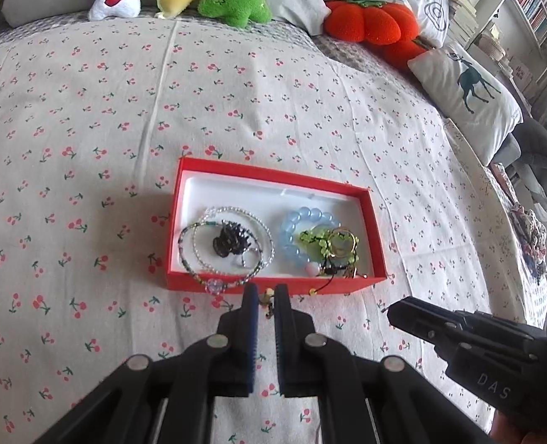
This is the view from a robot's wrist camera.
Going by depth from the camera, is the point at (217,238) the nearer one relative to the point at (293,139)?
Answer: yes
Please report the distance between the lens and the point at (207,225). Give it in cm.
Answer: 19.0 cm
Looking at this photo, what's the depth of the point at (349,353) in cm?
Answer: 7.1 cm
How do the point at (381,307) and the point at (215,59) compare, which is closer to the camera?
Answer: the point at (381,307)
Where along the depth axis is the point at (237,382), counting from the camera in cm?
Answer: 6.5 cm
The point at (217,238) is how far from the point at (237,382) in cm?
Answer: 12.7 cm
